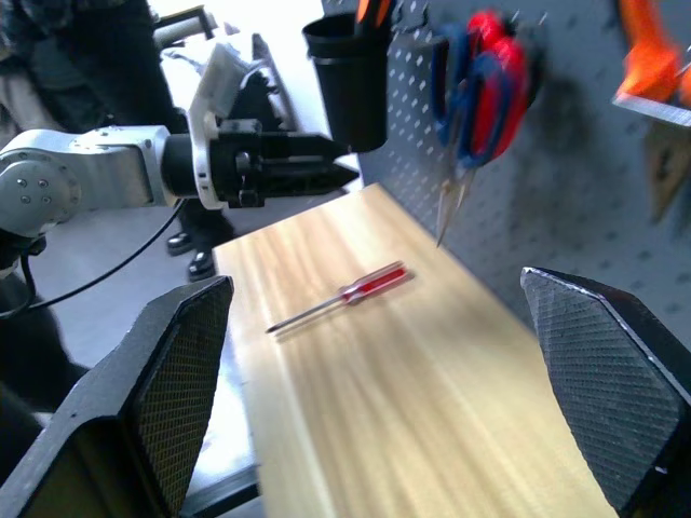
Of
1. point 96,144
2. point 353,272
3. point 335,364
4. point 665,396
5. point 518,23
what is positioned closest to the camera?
point 665,396

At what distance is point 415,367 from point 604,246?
0.672 feet

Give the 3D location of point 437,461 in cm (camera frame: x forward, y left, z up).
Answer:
(34.1, -8.1, -16.6)

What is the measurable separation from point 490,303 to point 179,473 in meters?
0.42

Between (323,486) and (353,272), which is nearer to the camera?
(323,486)

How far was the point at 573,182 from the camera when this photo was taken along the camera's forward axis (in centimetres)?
27.7

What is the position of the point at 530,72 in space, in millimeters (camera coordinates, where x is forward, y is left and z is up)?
(262, -120, 114)

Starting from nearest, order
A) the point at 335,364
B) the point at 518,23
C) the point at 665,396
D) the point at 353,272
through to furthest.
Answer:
the point at 665,396 < the point at 518,23 < the point at 335,364 < the point at 353,272

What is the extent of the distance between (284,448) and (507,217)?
0.29 m

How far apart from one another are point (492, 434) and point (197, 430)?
1.080 feet

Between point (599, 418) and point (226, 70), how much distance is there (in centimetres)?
30.2

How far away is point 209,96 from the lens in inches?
11.91

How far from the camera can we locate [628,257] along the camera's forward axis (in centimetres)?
26.0

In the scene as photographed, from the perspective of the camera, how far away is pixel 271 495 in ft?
1.17

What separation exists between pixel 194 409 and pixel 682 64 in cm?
22.1

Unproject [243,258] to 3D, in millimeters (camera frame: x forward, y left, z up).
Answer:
(642, 141, -3)

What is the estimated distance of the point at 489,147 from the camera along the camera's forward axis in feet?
0.93

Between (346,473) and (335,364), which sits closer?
(346,473)

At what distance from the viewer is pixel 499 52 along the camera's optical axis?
0.25 metres

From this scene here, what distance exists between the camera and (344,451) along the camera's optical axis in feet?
1.21

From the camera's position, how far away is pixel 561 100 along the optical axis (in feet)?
0.84

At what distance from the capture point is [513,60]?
250mm
